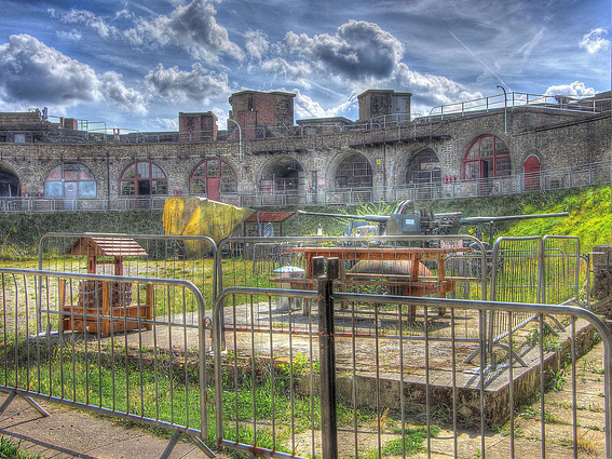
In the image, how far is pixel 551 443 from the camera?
4009 millimetres

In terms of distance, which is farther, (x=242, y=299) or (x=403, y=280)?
(x=242, y=299)

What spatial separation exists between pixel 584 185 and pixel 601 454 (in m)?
19.6

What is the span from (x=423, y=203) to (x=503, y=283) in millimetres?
20343

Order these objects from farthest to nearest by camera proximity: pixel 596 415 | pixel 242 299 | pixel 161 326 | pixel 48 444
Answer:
pixel 242 299, pixel 161 326, pixel 596 415, pixel 48 444

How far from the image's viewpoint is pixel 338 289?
7.80 m

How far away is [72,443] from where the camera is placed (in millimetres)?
3832

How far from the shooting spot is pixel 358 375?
4.75 metres

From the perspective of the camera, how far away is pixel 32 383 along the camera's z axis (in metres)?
5.04

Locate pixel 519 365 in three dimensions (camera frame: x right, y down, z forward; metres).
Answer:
(2.00, 1.27, 5.07)

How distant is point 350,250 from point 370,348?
2.15 meters

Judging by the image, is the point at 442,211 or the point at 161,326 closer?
the point at 161,326

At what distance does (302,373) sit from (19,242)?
27.6 metres

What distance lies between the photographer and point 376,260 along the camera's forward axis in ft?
26.0

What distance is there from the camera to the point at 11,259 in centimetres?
2299

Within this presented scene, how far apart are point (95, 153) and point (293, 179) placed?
516 inches

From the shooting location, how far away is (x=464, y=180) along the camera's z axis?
26401 mm

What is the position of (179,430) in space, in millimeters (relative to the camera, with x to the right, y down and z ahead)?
(-829, 1317, 3515)

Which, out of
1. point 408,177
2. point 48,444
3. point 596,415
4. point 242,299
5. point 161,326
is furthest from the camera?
point 408,177

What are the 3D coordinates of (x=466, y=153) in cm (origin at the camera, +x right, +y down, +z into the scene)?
(848, -399, 2846)

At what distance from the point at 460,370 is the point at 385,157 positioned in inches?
1057

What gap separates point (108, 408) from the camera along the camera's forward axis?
4.07 m
